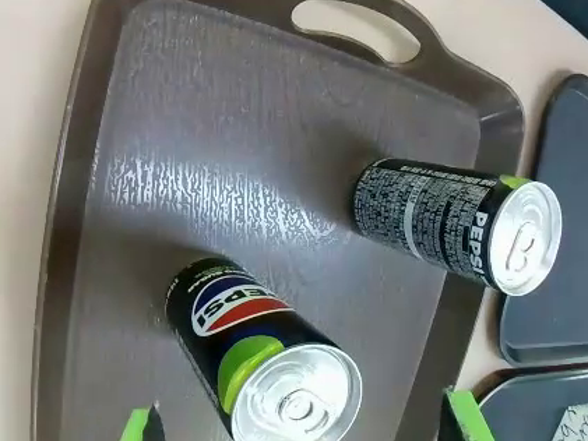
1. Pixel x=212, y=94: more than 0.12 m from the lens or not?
Yes.
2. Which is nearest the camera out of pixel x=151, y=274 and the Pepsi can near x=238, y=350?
Pepsi can near x=238, y=350
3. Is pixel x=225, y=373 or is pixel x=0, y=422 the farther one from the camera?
pixel x=0, y=422
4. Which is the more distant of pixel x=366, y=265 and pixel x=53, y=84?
pixel x=366, y=265
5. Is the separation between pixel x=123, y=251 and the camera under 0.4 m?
Yes.
